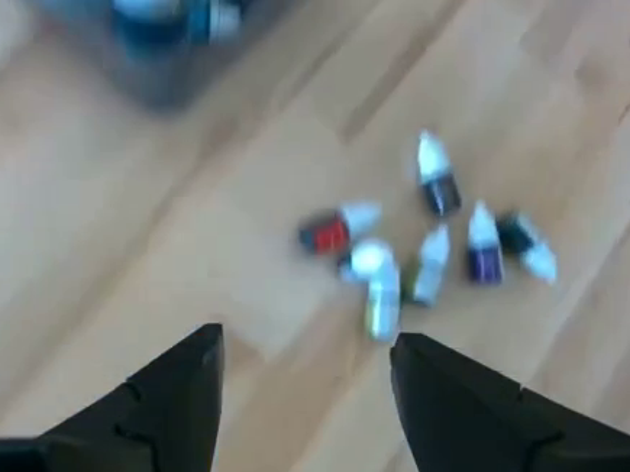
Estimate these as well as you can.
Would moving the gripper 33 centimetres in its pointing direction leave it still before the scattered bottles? No.
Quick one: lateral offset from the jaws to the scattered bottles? Right 8.3 centimetres.
